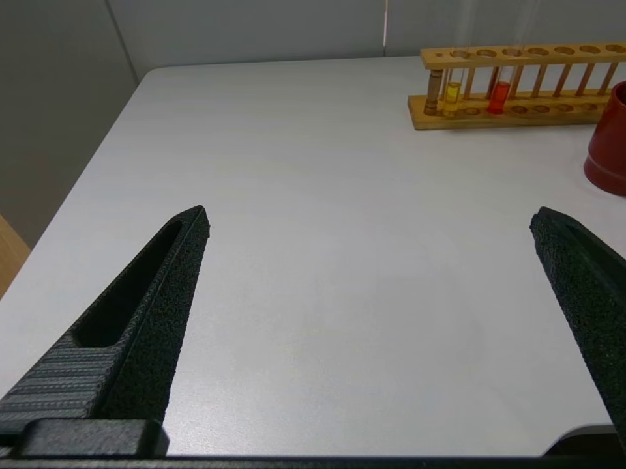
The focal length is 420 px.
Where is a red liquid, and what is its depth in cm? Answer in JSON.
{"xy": [501, 88], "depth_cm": 49.9}
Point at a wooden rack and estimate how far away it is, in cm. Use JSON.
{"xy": [559, 106], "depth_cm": 52.5}
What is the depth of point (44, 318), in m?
0.341
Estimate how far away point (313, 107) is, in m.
0.559
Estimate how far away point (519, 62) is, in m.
0.460
